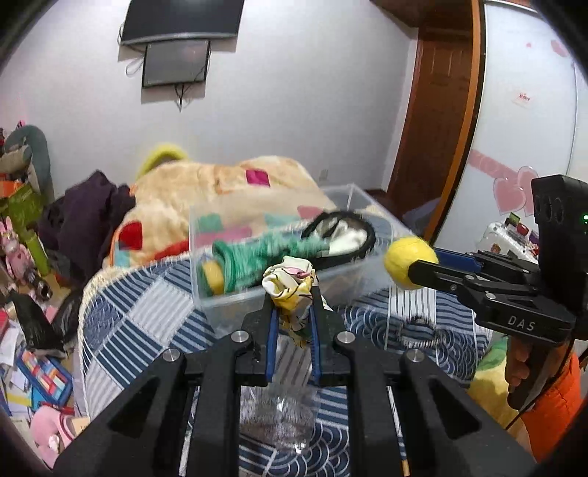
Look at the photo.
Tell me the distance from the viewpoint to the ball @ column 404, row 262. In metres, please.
About 0.158 metres from the camera.
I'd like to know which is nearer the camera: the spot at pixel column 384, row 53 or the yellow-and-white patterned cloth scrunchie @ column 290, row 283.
The yellow-and-white patterned cloth scrunchie @ column 290, row 283 is the nearer one.
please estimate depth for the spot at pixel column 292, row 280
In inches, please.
4.3 inches from the camera.
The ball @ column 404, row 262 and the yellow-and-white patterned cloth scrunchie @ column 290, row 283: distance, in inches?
I get 3.9 inches.
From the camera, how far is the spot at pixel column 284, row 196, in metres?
Approximately 0.324 metres.
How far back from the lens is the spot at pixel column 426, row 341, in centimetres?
It's 21.8 centimetres away.
